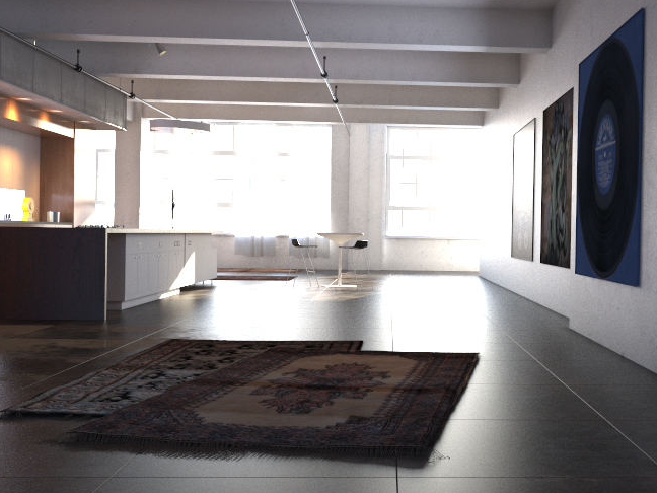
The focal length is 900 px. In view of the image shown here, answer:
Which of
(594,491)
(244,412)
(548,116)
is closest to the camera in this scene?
(594,491)

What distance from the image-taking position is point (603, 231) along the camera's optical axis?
25.2 ft

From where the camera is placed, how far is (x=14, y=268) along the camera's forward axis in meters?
9.84

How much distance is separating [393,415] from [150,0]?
29.2ft

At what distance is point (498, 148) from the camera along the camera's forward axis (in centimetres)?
1742

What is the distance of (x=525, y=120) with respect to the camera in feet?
45.6

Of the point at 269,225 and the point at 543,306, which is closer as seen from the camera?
the point at 543,306

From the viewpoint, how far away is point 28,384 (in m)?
5.74

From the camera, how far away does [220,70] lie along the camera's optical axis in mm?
14941

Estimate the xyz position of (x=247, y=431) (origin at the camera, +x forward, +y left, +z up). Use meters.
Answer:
(4.28, 0.37, -0.86)

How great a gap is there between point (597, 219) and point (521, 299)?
5.35 metres

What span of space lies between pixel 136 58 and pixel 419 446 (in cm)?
1231

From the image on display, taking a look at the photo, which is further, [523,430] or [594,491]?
[523,430]

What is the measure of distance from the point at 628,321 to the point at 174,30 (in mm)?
7556

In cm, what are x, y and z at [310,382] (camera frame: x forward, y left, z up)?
(559, 10, -84)

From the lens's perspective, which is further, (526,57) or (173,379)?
(526,57)

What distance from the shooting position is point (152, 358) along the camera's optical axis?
676 cm

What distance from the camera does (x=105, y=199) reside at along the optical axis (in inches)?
939

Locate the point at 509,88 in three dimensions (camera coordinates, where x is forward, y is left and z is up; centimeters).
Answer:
(1589, -325, 284)

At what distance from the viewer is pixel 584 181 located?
8490 mm

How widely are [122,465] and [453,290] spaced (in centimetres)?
1175

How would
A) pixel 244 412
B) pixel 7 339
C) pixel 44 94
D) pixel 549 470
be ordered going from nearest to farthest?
pixel 549 470
pixel 244 412
pixel 7 339
pixel 44 94

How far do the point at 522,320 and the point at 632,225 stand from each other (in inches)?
133
